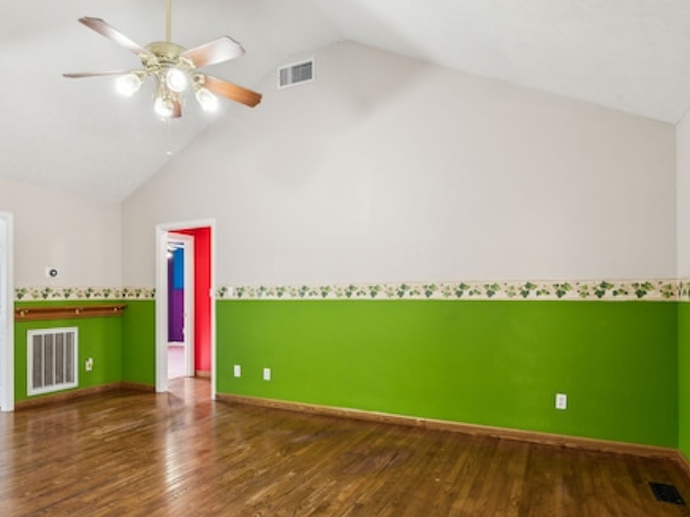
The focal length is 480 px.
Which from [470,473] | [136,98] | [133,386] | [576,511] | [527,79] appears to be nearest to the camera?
[576,511]

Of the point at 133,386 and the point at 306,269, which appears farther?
the point at 133,386

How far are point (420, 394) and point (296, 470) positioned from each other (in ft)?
5.03

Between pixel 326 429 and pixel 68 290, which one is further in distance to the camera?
pixel 68 290

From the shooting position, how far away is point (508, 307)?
4052 mm

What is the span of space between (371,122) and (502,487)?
132 inches

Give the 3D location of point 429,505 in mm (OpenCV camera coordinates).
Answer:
(491, 1441, 2704)

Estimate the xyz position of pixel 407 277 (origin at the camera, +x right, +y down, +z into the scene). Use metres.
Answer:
(0.58, 0.19, 4.46)

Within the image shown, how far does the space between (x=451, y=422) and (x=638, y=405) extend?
1430 millimetres

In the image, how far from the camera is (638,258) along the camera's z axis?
3.70 meters

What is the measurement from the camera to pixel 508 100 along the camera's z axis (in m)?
4.16

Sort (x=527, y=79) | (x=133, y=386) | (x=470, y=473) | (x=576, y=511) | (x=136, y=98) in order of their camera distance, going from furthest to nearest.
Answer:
1. (x=133, y=386)
2. (x=136, y=98)
3. (x=527, y=79)
4. (x=470, y=473)
5. (x=576, y=511)

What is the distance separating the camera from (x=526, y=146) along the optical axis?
4.07m

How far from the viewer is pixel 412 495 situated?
2835 millimetres

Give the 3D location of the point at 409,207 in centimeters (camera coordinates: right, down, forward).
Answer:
(59, -46, 448)

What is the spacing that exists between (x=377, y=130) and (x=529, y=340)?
2.37 meters

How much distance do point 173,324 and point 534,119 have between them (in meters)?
10.0

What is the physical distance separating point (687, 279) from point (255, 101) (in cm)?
321

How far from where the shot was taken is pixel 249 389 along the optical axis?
5.18 m

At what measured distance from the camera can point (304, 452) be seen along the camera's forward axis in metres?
3.59

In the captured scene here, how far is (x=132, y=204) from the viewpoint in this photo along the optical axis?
20.0 ft

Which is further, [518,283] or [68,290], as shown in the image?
[68,290]

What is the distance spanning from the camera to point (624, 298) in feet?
12.2
